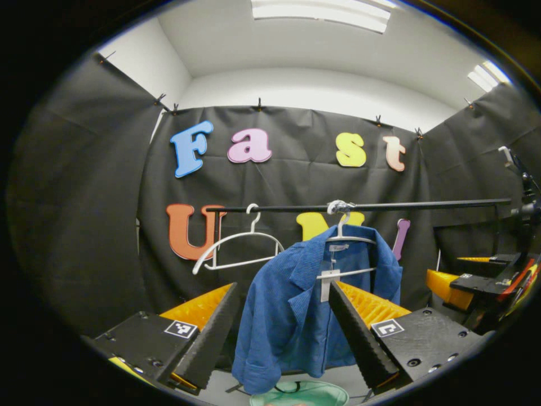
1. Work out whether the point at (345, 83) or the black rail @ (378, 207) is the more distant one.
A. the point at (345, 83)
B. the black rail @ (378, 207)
A. the point at (345, 83)
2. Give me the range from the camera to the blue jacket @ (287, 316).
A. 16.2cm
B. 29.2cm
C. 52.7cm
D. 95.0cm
B. 29.2cm
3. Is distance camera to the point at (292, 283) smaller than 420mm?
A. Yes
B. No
A. Yes
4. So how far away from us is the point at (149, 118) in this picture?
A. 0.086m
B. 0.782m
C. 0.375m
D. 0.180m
B. 0.782m
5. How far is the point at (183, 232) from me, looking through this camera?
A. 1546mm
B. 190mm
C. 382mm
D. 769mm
D. 769mm
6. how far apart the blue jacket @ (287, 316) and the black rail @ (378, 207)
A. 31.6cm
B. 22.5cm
A. 31.6cm
